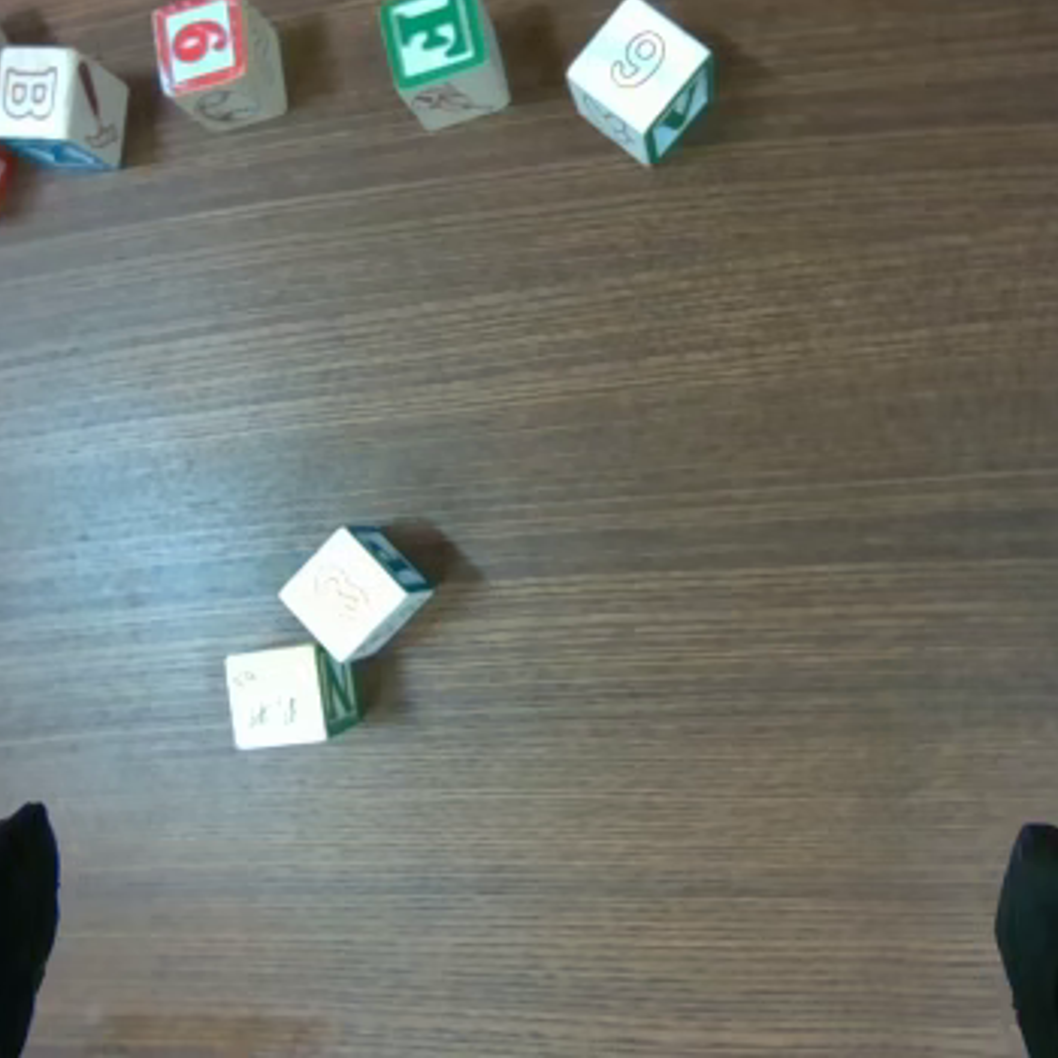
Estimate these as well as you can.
(1) To reach the pale cube at (64, 101), which vertical direction in the picture must the green-and-white cube at (291, 684) travel?
Solution: up
(2) Taking the green-and-white cube at (291, 684) as reference, does the pale cube at (64, 101) lie to the right or left of it in the picture?
Solution: left
(3) Can you confirm whether the green-and-white cube at (291, 684) is narrower than 1.8 cm?
Solution: no
(4) Horizontal direction for moving the lettered cube at (439, 40) to the pale cube at (64, 101)? (left/right)
Solution: left
(5) Tell me if the lettered cube at (439, 40) is up or down from the green-and-white cube at (291, 684) in this photo.
Solution: up
